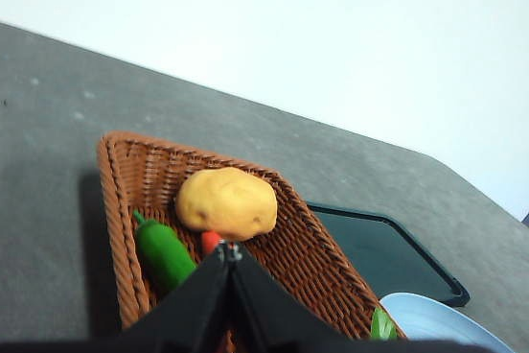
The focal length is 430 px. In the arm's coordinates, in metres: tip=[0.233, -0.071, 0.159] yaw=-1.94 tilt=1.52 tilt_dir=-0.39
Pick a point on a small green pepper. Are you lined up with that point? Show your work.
Small green pepper: at (168, 261)
Where the gripper would land if lowered vertically: below the image
Gap right in the image ≈ 0.001 m
Gap up in the image ≈ 0.143 m
Image right, in the arm's axes = (cos(yaw), sin(yaw)) = (cos(-1.94), sin(-1.94)) = (-0.361, -0.933)
Image up, in the arm's axes = (-sin(yaw), cos(yaw)) = (0.933, -0.361)
Move = gap right × image right + gap up × image up = 0.001 × (-0.361, -0.933) + 0.143 × (0.933, -0.361) = (0.133, -0.053) m
New position = tip + move = (0.233, -0.071) + (0.133, -0.053) = (0.366, -0.124) m
Distance to move = √(0.133² + (-0.053)²) = 0.143 m
Lined up (within 0.02 m)? 0.143 ≥ 0.02, so no
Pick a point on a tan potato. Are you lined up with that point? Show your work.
Tan potato: at (229, 201)
Where the gripper would land if lowered vertically: below the image
Gap right in the image ≈ 0.036 m
Gap up in the image ≈ 0.215 m
Image right, in the arm's axes = (cos(yaw), sin(yaw)) = (cos(-1.94), sin(-1.94)) = (-0.361, -0.933)
Image up, in the arm's axes = (-sin(yaw), cos(yaw)) = (0.933, -0.361)
Move = gap right × image right + gap up × image up = 0.036 × (-0.361, -0.933) + 0.215 × (0.933, -0.361) = (0.188, -0.111) m
New position = tip + move = (0.233, -0.071) + (0.188, -0.111) = (0.421, -0.182) m
Distance to move = √(0.188² + (-0.111)²) = 0.218 m
Lined up (within 0.02 m)? 0.218 ≥ 0.02, so no
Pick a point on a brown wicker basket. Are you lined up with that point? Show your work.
Brown wicker basket: at (144, 170)
Where the gripper would land if lowered vertically: below the image
Gap right in the image ≈ -0.038 m
Gap up in the image ≈ 0.256 m
Image right, in the arm's axes = (cos(yaw), sin(yaw)) = (cos(-1.94), sin(-1.94)) = (-0.361, -0.933)
Image up, in the arm's axes = (-sin(yaw), cos(yaw)) = (0.933, -0.361)
Move = gap right × image right + gap up × image up = -0.038 × (-0.361, -0.933) + 0.256 × (0.933, -0.361) = (0.253, -0.057) m
New position = tip + move = (0.233, -0.071) + (0.253, -0.057) = (0.486, -0.128) m
Distance to move = √(0.253² + (-0.057)²) = 0.259 m
Lined up (within 0.02 m)? 0.259 ≥ 0.02, so no
